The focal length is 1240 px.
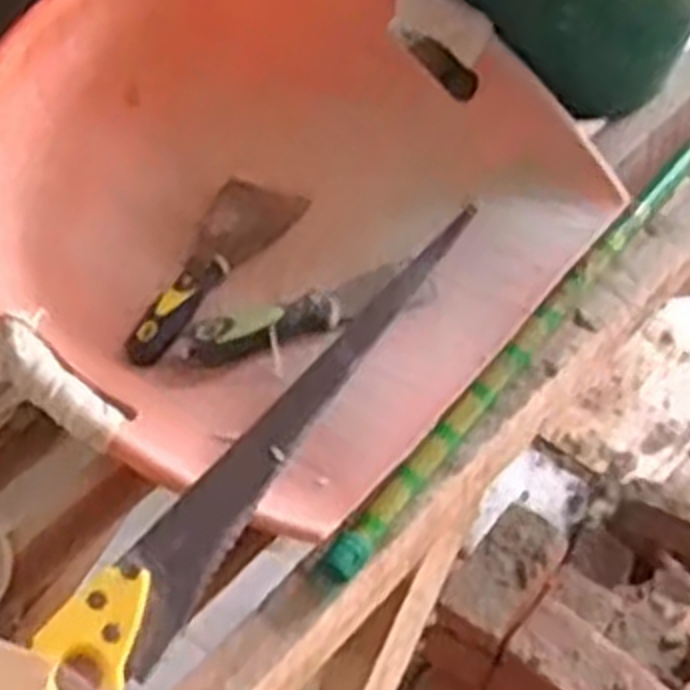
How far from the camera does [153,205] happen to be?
3.289ft

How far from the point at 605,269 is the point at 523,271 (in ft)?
0.210

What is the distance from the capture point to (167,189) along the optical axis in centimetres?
100.0

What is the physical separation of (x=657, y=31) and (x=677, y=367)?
39.77 inches

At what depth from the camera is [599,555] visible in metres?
1.648

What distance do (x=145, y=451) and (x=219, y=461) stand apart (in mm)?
45

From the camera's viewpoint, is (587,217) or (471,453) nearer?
(471,453)

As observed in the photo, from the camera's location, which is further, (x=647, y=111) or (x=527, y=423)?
(x=647, y=111)

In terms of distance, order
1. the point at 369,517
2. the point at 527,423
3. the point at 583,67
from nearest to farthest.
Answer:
the point at 369,517, the point at 527,423, the point at 583,67

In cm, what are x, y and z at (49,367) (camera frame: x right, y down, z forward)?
(-18.1, 1.3, 76.2)

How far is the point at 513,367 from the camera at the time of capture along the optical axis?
2.751 ft

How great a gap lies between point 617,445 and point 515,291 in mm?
968

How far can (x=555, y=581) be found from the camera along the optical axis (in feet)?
4.654

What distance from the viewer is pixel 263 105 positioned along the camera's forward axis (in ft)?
3.238

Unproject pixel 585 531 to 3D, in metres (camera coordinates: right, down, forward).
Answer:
(0.328, 0.254, 1.694)

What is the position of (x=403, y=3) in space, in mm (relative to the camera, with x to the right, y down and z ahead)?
(45, -266, 951)

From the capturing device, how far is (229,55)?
964 millimetres

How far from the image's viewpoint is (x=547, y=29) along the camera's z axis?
89.8 cm

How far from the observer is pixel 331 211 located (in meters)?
0.936

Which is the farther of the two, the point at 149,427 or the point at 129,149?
the point at 129,149

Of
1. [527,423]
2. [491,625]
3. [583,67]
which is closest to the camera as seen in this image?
[527,423]

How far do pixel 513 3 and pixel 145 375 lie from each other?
37.3 centimetres
